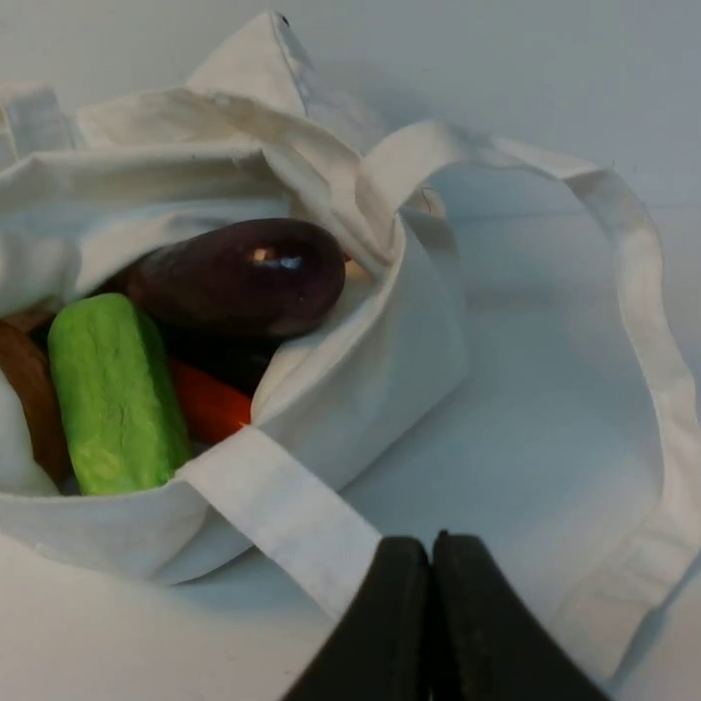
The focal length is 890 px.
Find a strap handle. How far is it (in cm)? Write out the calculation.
Pixel: (21, 109)
Opposite edges: (13, 83), (28, 155)
Apparent size = sqrt((28 - 13)^2 + (155 - 83)^2) = 74 px
Physical size: about 3.1 cm
Distance = focal length * physical size / apparent size = 890 * 3.1 / 74 = 37.3 cm
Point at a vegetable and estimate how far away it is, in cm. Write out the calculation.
Pixel: (108, 361)
Opposite edges: (61, 407), (170, 380)
Apparent size = sqrt((170 - 61)^2 + (407 - 380)^2) = 112 px
Physical size: about 4.2 cm
Distance = focal length * physical size / apparent size = 890 * 4.2 / 112 = 33.4 cm
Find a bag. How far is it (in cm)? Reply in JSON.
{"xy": [16, 215], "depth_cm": 38.1}
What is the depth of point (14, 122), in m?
0.378
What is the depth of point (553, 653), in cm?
8.6
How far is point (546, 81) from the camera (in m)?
0.520
